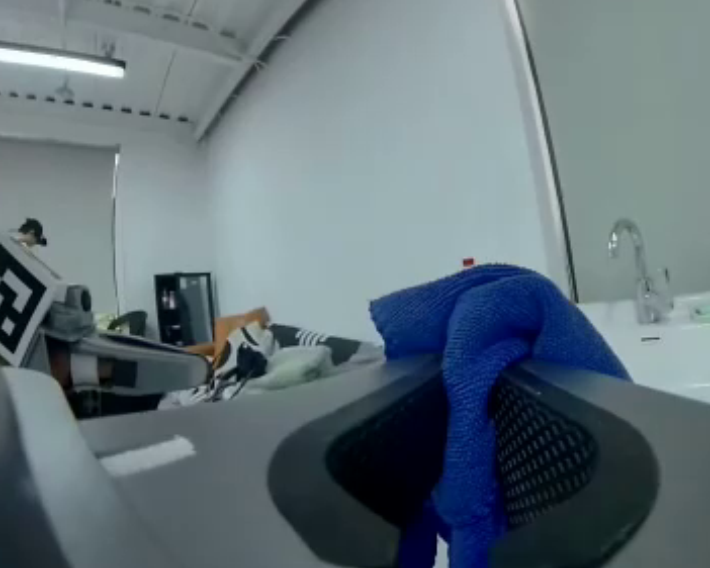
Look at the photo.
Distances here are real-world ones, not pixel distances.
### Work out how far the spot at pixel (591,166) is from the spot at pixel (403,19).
1034mm

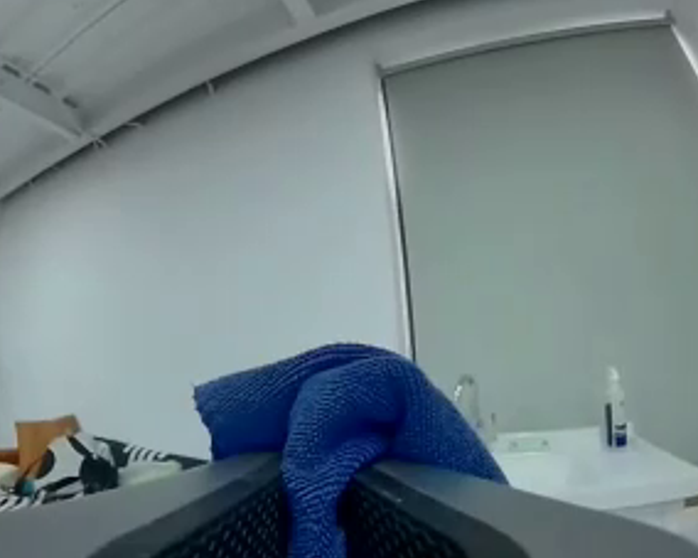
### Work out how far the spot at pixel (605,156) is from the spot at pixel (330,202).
1195mm

